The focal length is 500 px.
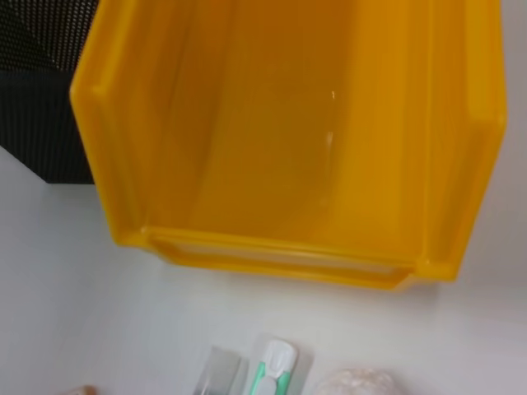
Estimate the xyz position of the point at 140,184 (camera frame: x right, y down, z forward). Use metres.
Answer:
(-0.052, -0.006, 0.203)

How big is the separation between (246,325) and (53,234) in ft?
0.40

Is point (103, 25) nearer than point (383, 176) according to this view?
Yes

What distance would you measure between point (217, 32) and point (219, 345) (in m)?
0.18

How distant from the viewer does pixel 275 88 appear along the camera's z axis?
29.9 cm

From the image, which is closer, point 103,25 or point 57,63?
point 103,25

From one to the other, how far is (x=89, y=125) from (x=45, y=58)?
17.3 centimetres

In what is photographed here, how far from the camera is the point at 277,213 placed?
26.8 cm

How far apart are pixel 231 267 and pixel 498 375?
0.13 meters

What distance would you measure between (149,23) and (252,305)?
141 mm

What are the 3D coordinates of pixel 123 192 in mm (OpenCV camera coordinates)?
(-58, -3, 198)

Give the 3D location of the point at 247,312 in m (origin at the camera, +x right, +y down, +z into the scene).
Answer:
(-0.011, 0.058, 0.252)

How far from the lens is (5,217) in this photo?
11.28 inches

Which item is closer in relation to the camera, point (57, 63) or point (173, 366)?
point (173, 366)

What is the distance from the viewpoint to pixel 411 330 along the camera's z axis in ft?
0.79

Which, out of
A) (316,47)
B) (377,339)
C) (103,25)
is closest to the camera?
(103,25)

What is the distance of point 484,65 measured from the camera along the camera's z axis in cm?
16.6

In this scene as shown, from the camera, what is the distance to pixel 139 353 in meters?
0.25

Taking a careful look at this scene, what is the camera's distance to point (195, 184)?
269 millimetres

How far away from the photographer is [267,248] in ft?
0.67

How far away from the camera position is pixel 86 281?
0.875ft

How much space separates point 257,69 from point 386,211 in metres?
0.12

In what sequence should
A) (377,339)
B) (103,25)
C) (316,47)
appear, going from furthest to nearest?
(316,47), (377,339), (103,25)
